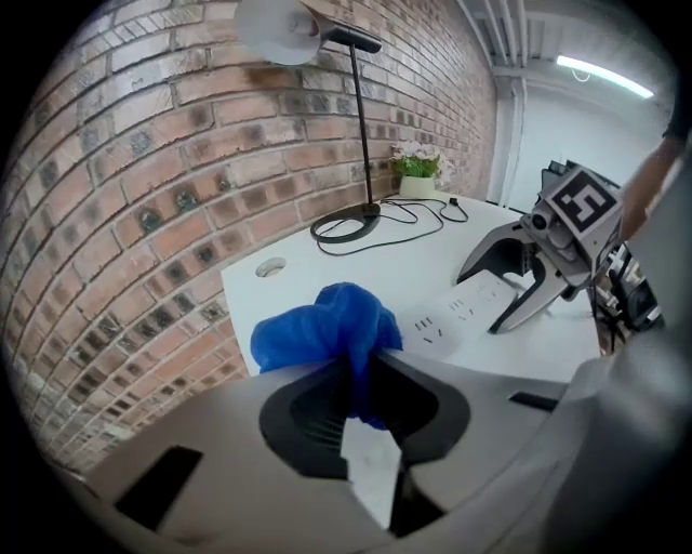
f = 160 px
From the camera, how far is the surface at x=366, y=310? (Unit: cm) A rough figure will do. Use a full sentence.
The range from the camera to the surface at x=366, y=310 is 11 cm.

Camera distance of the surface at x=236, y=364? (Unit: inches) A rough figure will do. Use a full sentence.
The depth of the surface at x=236, y=364 is 15 in.

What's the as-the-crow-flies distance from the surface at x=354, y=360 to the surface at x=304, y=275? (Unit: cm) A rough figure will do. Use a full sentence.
The distance from the surface at x=354, y=360 to the surface at x=304, y=275 is 18 cm.

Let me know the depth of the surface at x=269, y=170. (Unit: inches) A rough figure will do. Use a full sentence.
The surface at x=269, y=170 appears at a camera distance of 11 in.

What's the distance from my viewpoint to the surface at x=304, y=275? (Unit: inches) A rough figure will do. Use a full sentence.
The estimated depth of the surface at x=304, y=275 from the camera is 10 in.

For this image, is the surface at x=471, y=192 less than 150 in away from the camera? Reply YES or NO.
YES

